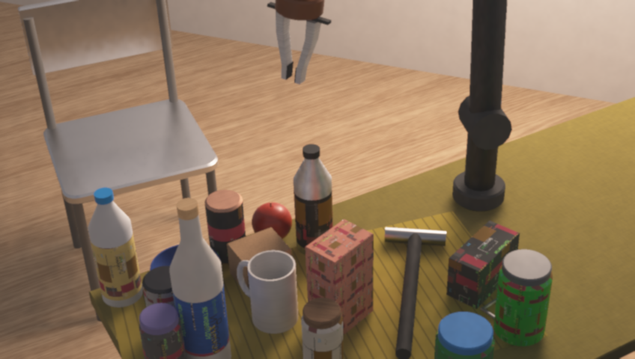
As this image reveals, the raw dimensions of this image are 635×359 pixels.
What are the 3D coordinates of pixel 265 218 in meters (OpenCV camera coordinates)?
(-0.093, 0.069, 1.700)

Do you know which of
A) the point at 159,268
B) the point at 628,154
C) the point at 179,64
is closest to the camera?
the point at 159,268

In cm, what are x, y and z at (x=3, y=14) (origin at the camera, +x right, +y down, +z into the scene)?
(-154.8, -81.4, 466.7)

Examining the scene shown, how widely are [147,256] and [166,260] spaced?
1.427 metres

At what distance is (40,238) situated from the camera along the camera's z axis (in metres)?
3.164

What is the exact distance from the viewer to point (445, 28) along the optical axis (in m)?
3.905

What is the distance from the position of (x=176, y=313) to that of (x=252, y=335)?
7.24 inches

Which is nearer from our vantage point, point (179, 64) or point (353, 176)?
point (353, 176)

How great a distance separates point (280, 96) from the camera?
12.846 feet

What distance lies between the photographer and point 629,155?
1944 millimetres

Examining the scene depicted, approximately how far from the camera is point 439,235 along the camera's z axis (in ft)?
5.582

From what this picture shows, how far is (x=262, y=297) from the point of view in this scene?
4.926ft

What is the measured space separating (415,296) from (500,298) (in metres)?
0.161

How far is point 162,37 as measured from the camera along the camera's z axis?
2.842m

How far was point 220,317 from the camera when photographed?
1.424m

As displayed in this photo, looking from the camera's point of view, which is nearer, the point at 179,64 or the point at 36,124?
the point at 36,124

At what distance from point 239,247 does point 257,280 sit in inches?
5.76
